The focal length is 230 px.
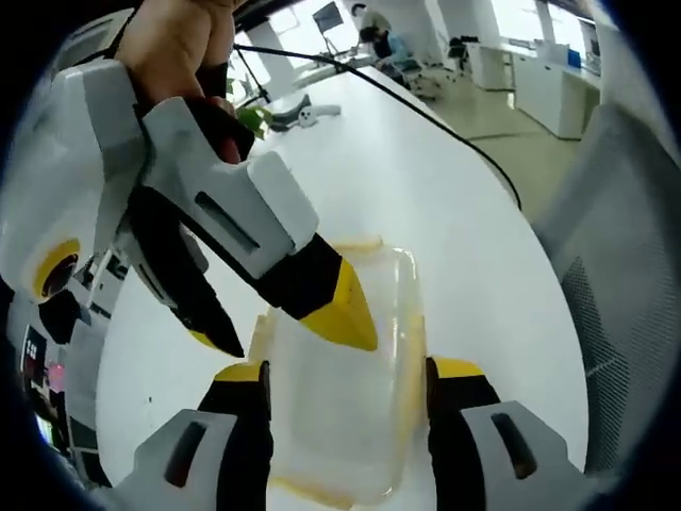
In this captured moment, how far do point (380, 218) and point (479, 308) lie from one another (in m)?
0.157

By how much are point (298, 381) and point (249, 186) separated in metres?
0.192

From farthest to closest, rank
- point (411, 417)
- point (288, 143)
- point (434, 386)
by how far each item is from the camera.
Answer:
point (288, 143)
point (411, 417)
point (434, 386)

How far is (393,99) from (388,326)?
0.630 m

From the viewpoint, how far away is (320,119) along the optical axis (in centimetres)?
59.8

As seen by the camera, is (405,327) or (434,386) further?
(405,327)

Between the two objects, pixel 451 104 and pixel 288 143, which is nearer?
pixel 288 143

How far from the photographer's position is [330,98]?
29.41 inches

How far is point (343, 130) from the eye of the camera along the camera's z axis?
0.483 m

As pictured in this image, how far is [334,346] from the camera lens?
20.1cm

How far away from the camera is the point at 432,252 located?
0.224 m

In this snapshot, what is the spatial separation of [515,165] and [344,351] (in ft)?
6.206

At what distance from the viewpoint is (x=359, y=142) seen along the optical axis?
1.365 ft

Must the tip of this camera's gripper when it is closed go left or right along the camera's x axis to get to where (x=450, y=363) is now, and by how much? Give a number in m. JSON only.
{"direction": "right", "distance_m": 0.046}

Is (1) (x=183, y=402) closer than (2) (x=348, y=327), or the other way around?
(2) (x=348, y=327)

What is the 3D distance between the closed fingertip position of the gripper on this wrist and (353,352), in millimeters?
77

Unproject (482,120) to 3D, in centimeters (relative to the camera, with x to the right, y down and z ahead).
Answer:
(142.6, -142.1, 173.0)

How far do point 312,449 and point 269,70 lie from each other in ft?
19.093

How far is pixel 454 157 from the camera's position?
299 millimetres

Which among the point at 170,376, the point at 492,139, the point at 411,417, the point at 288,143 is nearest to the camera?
the point at 411,417

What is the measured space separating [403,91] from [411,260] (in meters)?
0.647

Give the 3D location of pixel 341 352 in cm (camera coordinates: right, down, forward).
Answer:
(-0.5, 8.9, 19.5)

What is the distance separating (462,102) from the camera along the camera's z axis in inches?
82.31

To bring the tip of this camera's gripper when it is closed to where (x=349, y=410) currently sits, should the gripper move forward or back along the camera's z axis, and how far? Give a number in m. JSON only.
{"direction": "forward", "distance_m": 0.037}

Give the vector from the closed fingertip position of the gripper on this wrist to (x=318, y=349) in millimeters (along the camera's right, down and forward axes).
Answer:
(-24, 39, 79)

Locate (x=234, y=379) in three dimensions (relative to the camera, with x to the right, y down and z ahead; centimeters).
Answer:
(-4.7, 5.1, 7.6)

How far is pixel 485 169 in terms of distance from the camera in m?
0.263
